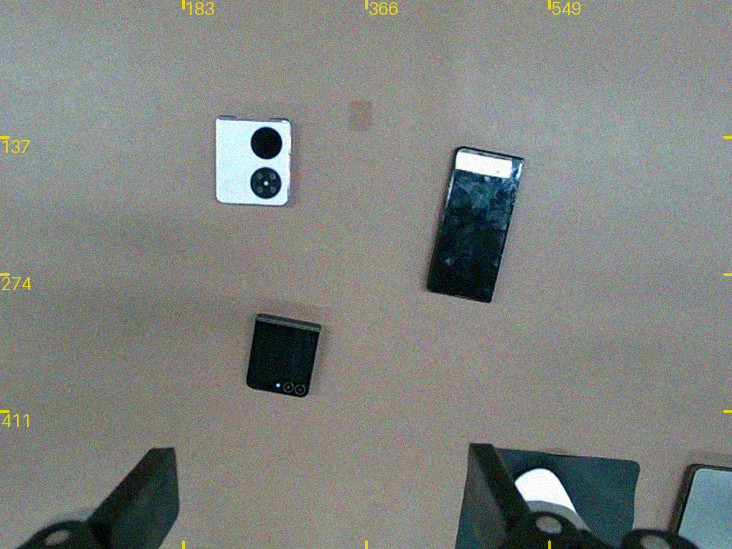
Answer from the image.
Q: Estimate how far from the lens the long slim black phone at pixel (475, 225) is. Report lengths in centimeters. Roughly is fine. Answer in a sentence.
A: The long slim black phone at pixel (475, 225) lies at roughly 53 centimetres from the camera.
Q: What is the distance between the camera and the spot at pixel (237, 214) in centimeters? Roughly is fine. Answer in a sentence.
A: From the look of it, the spot at pixel (237, 214) is 52 centimetres from the camera.
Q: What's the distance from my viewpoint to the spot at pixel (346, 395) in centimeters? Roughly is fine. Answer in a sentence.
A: Measured from the camera, the spot at pixel (346, 395) is 57 centimetres away.
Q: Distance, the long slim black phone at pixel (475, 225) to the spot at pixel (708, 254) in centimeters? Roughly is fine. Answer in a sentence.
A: The distance from the long slim black phone at pixel (475, 225) to the spot at pixel (708, 254) is 26 centimetres.
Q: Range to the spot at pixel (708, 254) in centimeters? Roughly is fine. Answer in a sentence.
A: Relative to the camera, the spot at pixel (708, 254) sits at a depth of 54 centimetres.
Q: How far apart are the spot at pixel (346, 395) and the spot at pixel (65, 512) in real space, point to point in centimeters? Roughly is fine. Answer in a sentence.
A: A string stretched from the spot at pixel (346, 395) to the spot at pixel (65, 512) would measure 37 centimetres.
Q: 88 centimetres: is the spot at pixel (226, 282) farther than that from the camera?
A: Nope.
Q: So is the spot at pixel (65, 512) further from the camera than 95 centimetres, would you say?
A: Nope.
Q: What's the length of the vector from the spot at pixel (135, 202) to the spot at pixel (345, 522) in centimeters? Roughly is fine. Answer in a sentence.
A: A straight line from the spot at pixel (135, 202) to the spot at pixel (345, 522) would be 45 centimetres long.
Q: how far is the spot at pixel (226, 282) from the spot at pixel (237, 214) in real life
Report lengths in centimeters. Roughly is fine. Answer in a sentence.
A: The direct distance between the spot at pixel (237, 214) and the spot at pixel (226, 282) works out to 8 centimetres.
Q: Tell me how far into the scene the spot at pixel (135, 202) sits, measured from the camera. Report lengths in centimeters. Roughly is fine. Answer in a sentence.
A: The estimated depth of the spot at pixel (135, 202) from the camera is 51 centimetres.
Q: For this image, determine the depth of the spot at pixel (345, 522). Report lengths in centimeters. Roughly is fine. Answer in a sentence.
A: The spot at pixel (345, 522) appears at a camera distance of 60 centimetres.
